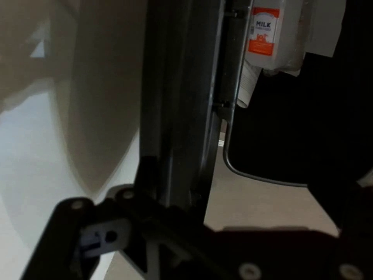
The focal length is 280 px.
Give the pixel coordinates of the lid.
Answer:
(182, 97)

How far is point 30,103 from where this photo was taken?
16.6cm

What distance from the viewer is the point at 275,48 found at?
667 millimetres

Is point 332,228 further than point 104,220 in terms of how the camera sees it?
Yes

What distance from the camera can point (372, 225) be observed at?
91mm

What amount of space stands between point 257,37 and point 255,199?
0.43 meters

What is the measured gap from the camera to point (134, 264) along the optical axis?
10.9 centimetres

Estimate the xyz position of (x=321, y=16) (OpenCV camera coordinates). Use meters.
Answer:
(0.332, -0.305, 0.711)

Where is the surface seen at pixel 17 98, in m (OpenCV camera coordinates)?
(-0.094, -0.023, 0.157)

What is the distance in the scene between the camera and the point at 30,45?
15.4cm

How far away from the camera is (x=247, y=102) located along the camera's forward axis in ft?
2.33

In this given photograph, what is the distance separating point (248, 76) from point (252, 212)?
0.36 metres

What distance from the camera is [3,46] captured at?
141 mm

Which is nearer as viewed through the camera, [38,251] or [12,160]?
[38,251]

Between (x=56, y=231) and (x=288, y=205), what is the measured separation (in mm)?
808

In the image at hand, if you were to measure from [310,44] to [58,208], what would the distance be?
2.636 ft

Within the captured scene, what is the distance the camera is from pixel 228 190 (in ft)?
2.66

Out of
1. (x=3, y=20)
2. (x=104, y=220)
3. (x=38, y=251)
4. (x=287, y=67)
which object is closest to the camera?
(x=38, y=251)

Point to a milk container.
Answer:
[264,30]
